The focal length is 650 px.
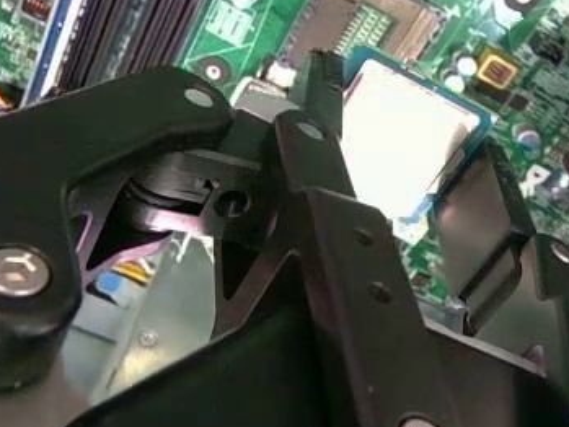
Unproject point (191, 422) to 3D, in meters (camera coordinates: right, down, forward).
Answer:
(-0.009, 0.020, 0.064)

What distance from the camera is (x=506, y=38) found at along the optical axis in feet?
0.668

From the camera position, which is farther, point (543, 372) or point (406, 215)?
point (406, 215)

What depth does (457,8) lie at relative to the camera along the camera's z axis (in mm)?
200

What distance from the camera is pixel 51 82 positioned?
21.0 centimetres

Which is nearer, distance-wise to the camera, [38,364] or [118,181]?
[38,364]

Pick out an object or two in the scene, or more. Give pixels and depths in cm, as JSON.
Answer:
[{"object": "cpu", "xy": [405, 126], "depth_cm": 14.6}, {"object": "socket", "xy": [380, 7], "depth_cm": 20.1}]

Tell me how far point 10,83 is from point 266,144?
6.19 inches

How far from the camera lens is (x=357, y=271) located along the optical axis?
3.20 inches

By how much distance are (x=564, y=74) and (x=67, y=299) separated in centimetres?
19.1

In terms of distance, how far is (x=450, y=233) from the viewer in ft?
0.479

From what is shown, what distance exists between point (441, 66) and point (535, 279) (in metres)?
0.120

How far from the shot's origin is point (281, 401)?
0.070m

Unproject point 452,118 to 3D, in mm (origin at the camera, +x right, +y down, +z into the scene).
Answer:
(39, -22, 145)

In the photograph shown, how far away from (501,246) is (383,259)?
0.162ft

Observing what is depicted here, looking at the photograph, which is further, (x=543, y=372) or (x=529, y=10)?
(x=529, y=10)

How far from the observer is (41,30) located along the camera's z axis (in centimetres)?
22.2

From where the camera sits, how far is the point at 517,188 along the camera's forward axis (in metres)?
0.136
